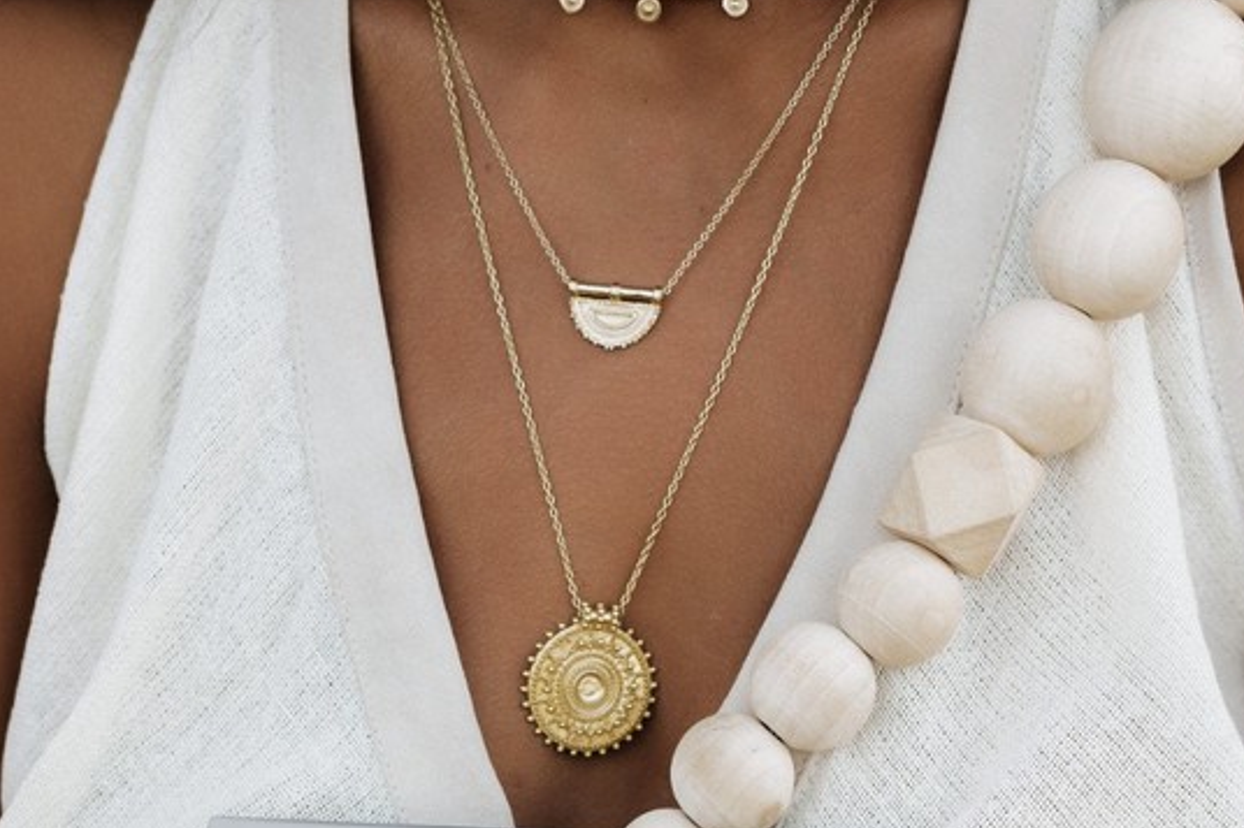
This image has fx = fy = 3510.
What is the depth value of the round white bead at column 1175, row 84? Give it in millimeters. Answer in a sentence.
The camera sees the round white bead at column 1175, row 84 at a depth of 743mm.
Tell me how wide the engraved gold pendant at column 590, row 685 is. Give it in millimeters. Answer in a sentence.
A gripper closing on the engraved gold pendant at column 590, row 685 needs an opening of about 29mm.
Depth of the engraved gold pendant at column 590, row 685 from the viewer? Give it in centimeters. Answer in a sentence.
From the lens, the engraved gold pendant at column 590, row 685 is about 77.5cm away.
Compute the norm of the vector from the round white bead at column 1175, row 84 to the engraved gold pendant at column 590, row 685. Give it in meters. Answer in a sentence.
As the crow flies, the round white bead at column 1175, row 84 to the engraved gold pendant at column 590, row 685 is 0.182m.
